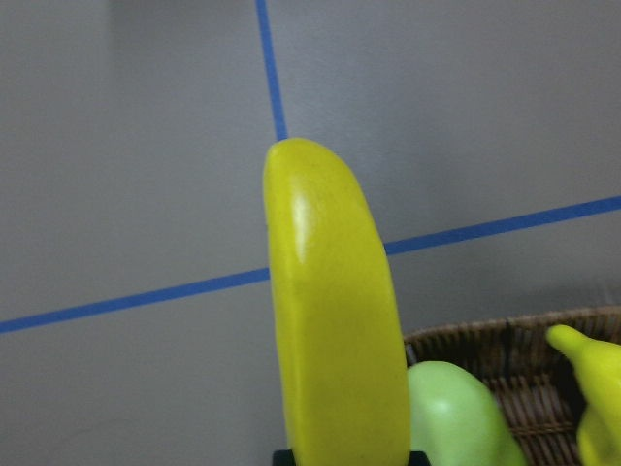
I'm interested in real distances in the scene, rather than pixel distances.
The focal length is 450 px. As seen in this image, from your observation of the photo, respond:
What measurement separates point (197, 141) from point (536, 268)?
0.310 meters

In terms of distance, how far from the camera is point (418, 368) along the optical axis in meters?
0.252

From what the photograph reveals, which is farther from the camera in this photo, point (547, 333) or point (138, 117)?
point (138, 117)

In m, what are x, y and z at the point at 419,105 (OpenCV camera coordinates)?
(0.093, -0.108, 0.382)

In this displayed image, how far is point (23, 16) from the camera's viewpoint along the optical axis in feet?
1.758

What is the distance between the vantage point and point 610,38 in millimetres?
360

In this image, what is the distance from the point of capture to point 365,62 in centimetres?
40.6

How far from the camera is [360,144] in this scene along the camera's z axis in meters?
0.384

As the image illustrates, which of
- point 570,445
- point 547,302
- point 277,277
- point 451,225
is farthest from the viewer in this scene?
point 451,225

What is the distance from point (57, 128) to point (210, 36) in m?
0.188

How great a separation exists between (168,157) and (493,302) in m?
0.312

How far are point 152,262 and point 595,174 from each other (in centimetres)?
36.6

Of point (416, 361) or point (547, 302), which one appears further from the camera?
point (547, 302)

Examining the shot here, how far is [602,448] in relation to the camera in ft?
0.731

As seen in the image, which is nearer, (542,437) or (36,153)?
(542,437)

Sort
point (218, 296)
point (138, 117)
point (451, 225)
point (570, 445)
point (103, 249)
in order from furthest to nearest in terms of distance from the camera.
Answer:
point (138, 117)
point (103, 249)
point (218, 296)
point (451, 225)
point (570, 445)

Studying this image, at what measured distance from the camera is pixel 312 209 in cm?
12.7

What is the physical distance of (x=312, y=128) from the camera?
39.9 cm

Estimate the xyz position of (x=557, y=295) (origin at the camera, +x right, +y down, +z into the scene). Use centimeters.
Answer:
(17.4, 4.5, 31.5)

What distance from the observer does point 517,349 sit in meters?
0.283

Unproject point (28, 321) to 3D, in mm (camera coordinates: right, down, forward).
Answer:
(-261, 84, 413)

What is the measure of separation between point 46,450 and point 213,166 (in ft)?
0.920

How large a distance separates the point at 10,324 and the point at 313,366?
41.4 cm
